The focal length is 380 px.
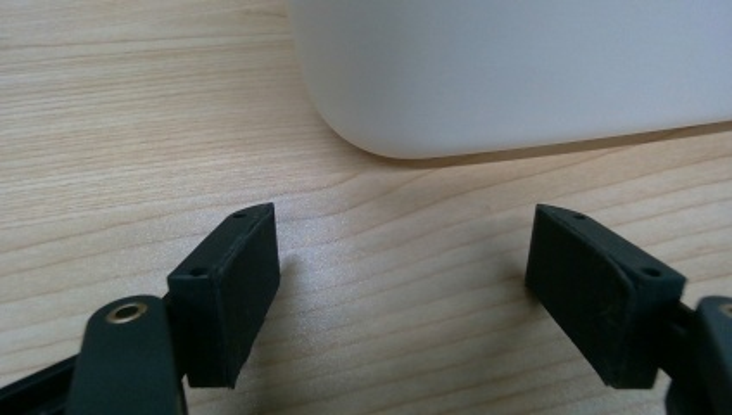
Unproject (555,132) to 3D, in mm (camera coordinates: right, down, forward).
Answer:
(54, -21, 106)

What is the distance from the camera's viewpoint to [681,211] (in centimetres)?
11.4

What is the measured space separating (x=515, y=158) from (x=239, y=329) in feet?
0.33

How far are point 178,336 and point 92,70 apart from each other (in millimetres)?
135

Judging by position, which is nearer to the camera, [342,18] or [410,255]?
[342,18]

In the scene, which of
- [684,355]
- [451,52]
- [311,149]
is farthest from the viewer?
[311,149]

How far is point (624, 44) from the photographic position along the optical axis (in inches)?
3.14

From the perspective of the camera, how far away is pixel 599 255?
0.07 m

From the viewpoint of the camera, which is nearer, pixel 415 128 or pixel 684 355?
pixel 684 355

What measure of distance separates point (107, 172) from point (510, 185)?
13.0 centimetres

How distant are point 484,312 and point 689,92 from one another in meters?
0.08

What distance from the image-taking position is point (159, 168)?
0.401ft

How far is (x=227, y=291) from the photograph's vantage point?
0.207 feet

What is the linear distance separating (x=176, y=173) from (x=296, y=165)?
3.9 centimetres

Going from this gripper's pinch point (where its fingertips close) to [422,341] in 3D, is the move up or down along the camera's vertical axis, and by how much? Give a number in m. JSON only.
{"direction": "down", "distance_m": 0.028}

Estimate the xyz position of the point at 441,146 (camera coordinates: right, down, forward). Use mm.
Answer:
(22, -17, 106)

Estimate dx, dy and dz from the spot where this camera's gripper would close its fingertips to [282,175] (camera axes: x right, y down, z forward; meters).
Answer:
(-0.037, -0.017, 0.009)

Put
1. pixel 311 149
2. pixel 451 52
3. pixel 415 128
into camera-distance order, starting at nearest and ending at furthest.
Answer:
pixel 451 52 < pixel 415 128 < pixel 311 149

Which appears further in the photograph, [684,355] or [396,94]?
[396,94]

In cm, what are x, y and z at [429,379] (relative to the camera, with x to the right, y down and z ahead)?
(1.6, 4.2, 9.1)

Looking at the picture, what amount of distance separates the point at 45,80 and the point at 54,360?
109 mm

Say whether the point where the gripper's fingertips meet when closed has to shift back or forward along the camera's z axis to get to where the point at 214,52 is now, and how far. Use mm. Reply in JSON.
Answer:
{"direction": "forward", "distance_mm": 38}

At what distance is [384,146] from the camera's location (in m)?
0.11

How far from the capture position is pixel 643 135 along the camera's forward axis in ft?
0.42

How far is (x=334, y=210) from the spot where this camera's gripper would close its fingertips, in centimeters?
2.1

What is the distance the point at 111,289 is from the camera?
0.334ft

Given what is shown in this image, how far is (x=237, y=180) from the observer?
120 mm
